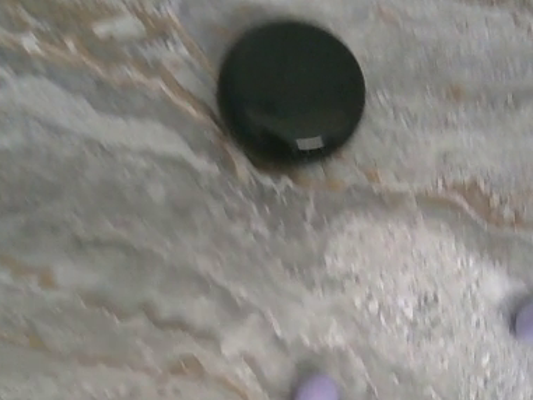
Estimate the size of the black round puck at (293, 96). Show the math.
Real size ~ 4.8 cm
Endpoints: (237, 39), (341, 144)
Size in the image = sqrt((341 - 237)**2 + (144 - 39)**2) = 148 px
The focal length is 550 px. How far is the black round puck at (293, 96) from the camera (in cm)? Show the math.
Depth = focal length * real size / size in the image = 550 * 4.8 / 148 = 17.8 cm
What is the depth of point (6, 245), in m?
0.17
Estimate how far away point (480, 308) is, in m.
0.20
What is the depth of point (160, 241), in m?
0.18
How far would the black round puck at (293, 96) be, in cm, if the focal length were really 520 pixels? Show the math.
Depth = focal length * real size / size in the image = 520 * 4.8 / 148 = 16.9 cm
